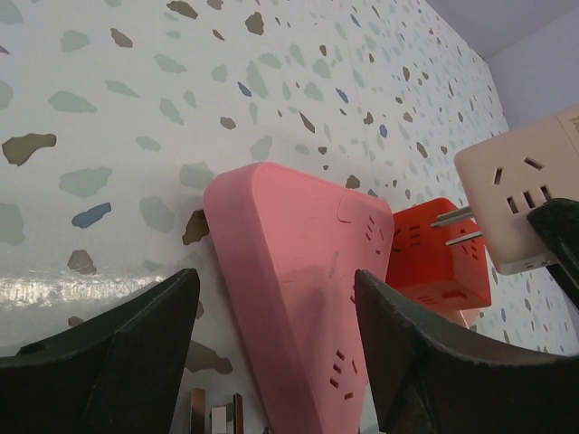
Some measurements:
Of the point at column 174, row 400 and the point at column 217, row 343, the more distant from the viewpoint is the point at column 217, row 343.
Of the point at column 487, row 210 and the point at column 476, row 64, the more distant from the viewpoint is the point at column 476, row 64.
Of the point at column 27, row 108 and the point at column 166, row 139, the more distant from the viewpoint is the point at column 166, row 139.
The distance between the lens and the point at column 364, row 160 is 0.291 meters.
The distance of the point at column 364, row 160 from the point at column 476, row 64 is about 0.523 meters.
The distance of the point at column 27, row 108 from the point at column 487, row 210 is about 0.192 meters.
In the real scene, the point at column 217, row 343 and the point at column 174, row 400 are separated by 0.044 meters, point to point.
